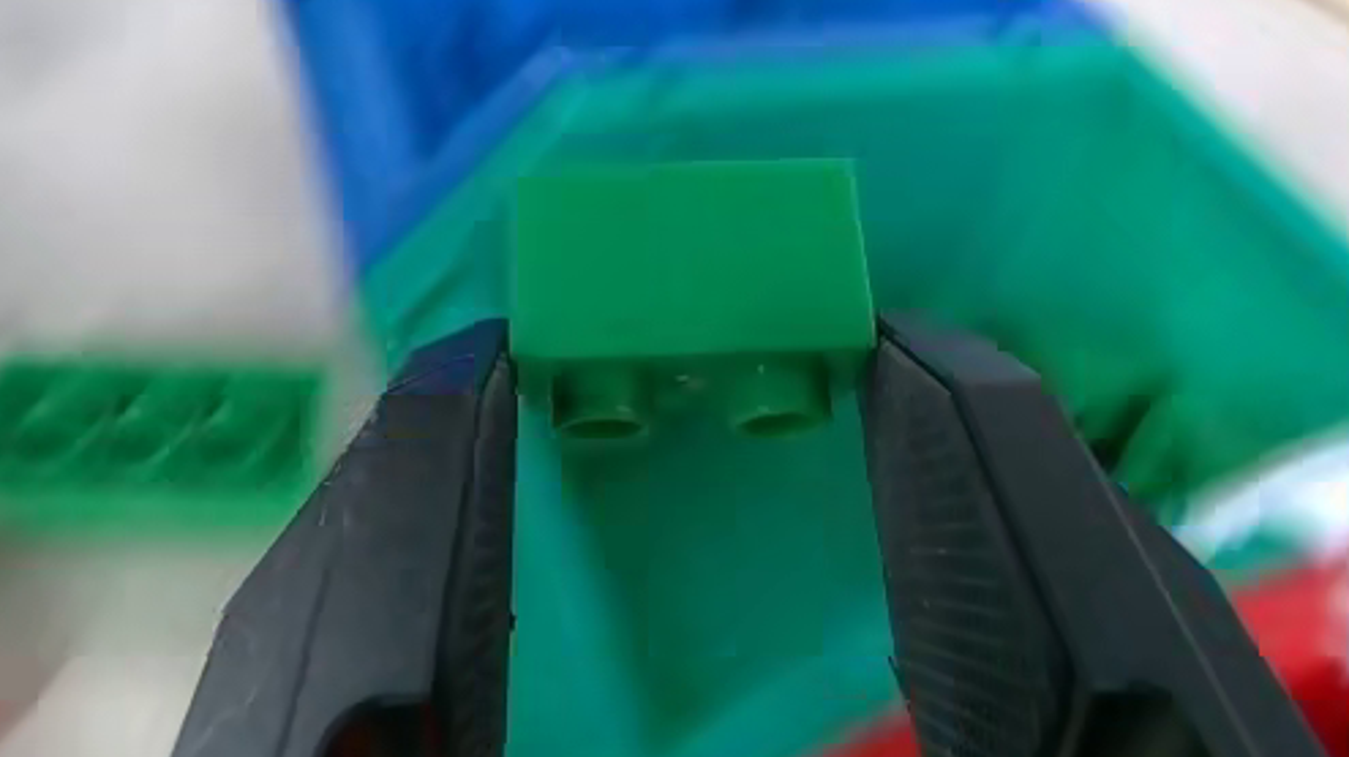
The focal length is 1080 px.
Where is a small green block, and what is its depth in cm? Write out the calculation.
Position in the image: (669, 284)
Opposite edges: (513, 302), (869, 295)
Apparent span = √((869 - 513)² + (302 - 295)²) = 356 px
Actual span ≈ 3.1 cm
Depth = focal length × actual span / apparent span = 1080 × 3.1 / 356 = 9.4 cm
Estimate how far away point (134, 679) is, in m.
0.186
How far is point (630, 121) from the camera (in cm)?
18.7
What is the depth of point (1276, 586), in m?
0.146
